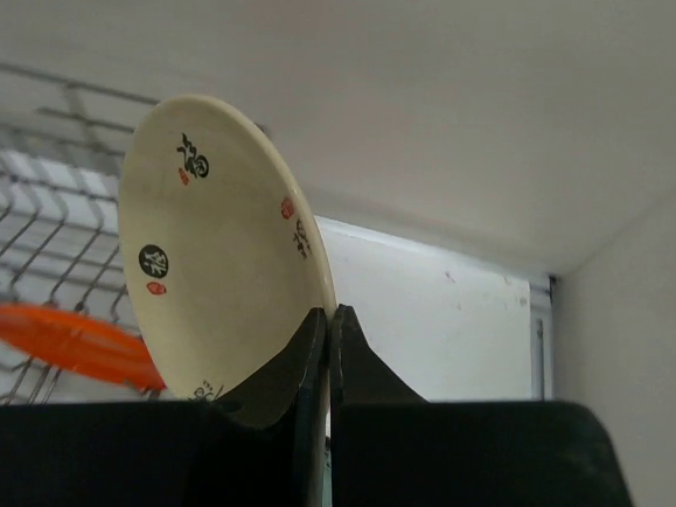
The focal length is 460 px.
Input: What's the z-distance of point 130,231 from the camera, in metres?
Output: Somewhere near 0.197 metres.
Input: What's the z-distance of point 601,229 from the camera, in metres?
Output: Somewhere near 0.510 metres.
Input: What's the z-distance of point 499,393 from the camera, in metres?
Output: Somewhere near 0.512 metres.
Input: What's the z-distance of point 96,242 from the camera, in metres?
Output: Somewhere near 0.507 metres.
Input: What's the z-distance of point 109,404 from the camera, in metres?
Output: Somewhere near 0.034 metres.
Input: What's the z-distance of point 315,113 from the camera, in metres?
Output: Somewhere near 0.460 metres.
